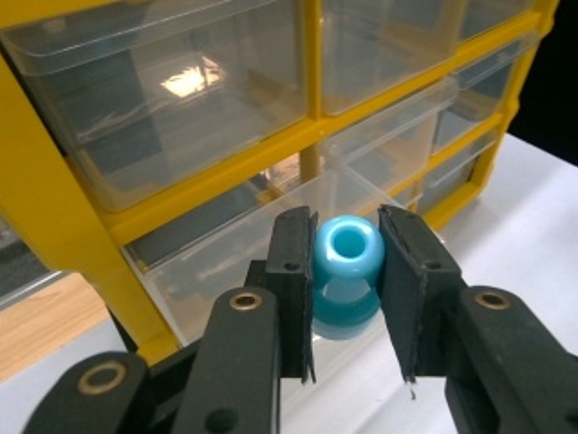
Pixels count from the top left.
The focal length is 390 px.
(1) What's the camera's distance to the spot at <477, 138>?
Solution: Roughly 14.6 in from the viewpoint.
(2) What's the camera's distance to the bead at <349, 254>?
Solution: Roughly 3.9 in from the viewpoint.
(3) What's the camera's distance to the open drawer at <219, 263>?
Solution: Roughly 7.8 in from the viewpoint.
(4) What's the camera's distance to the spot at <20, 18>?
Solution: Roughly 4.2 in from the viewpoint.
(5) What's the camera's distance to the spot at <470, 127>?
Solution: Roughly 13.9 in from the viewpoint.
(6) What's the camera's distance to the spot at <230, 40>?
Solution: Roughly 6.3 in from the viewpoint.
